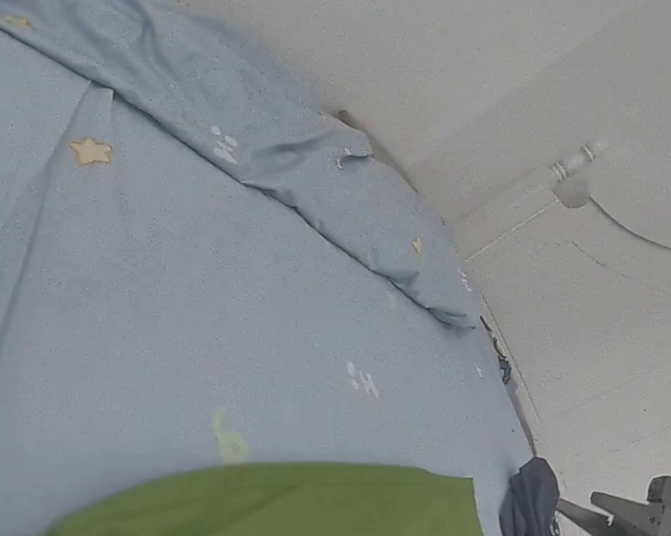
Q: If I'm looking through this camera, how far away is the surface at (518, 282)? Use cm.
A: Around 120.1 cm
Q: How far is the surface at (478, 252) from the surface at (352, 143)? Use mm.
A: Around 762 mm
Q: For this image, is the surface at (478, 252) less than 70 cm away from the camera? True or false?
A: False
